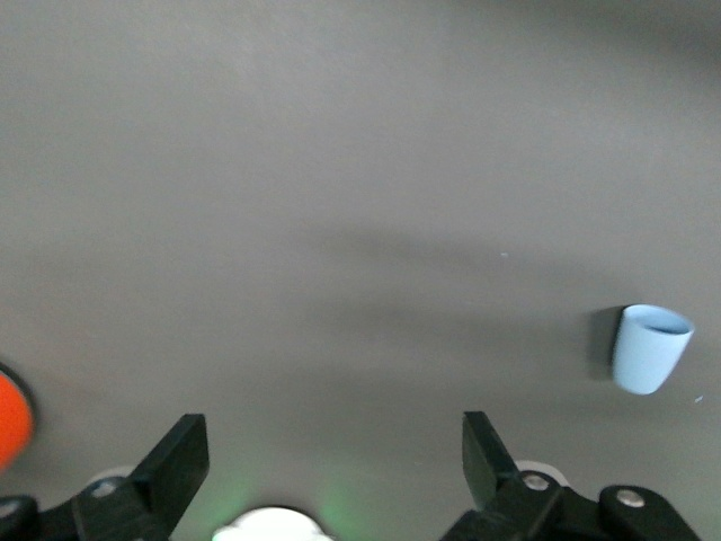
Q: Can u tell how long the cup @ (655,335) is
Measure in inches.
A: ~4.9 in.
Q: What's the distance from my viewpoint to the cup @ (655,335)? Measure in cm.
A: ~54.4 cm.
